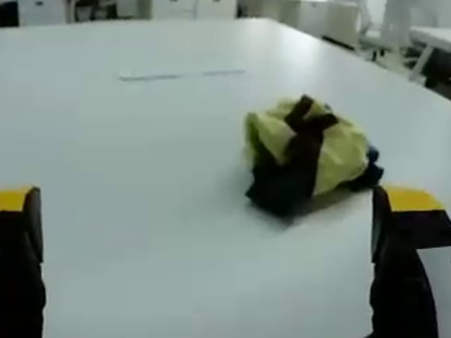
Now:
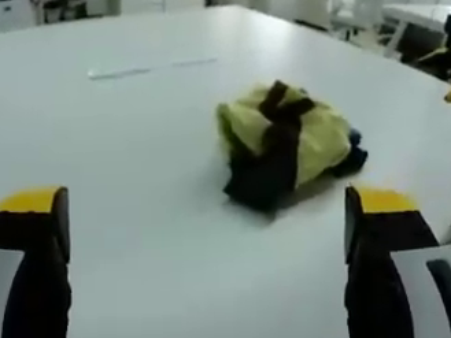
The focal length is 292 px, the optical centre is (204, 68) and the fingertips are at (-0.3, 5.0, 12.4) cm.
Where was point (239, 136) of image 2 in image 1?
[265, 144]
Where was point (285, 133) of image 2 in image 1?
[308, 145]
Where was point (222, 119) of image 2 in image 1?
[250, 128]
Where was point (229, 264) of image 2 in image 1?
[245, 264]
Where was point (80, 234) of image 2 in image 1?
[89, 230]
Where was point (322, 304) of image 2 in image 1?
[331, 307]
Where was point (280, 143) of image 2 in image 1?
[302, 153]
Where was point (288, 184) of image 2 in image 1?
[306, 193]
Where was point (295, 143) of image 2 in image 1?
[316, 155]
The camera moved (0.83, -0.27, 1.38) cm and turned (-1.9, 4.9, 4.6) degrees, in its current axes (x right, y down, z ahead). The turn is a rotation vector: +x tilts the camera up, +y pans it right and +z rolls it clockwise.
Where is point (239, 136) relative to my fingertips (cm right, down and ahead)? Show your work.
Same point in image 1: (265, 144)
Lens distortion: small
With the camera's turn undone = (265, 144) rotated by (1.9, -4.9, -4.6) degrees = (244, 129)
Disparity in y = 129 − 136 = -7 px, too small to triangulate
Estimated depth ≈ 29.0 cm
Right of the camera = (x − centre x) × depth ÷ focal length = (239 − 204) × 29.0 ÷ 292 = 3.5 cm
Down from the camera = (y − centre y) × depth ÷ focal length = (136 − 68) × 29.0 ÷ 292 = 6.8 cm
Offset = (right, down, depth) − fingertips = (3.5, 6.8, 29.0) − (-0.3, 5.0, 12.4) = (3.8, 1.8, 16.6) cm
Between the fingers? no
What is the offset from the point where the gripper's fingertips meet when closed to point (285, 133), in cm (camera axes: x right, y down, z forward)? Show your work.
Same point in image 1: (308, 145)
Lens distortion: too large to triangulate
Estimated depth ≈ 28.8 cm
Right of the camera ≈ 8.4 cm
Down from the camera ≈ 6.7 cm
Offset = (right, down, depth) − fingertips = (8.4, 6.7, 28.8) − (-0.3, 5.0, 12.4) = (8.7, 1.7, 16.4) cm
Between the fingers? no
